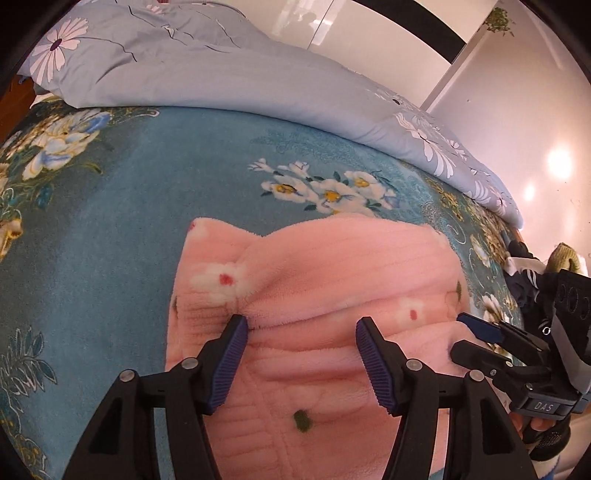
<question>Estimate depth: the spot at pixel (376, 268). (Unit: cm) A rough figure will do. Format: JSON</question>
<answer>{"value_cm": 14}</answer>
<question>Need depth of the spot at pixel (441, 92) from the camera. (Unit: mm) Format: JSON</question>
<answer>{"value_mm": 2093}</answer>
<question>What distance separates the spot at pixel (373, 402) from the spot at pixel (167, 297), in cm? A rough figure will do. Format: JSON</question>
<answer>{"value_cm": 16}</answer>
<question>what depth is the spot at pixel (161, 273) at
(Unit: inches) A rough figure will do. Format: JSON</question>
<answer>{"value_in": 6}</answer>
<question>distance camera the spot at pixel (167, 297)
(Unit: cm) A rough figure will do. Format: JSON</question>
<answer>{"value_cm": 16}</answer>
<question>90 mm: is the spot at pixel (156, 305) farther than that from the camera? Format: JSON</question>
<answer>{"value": true}</answer>
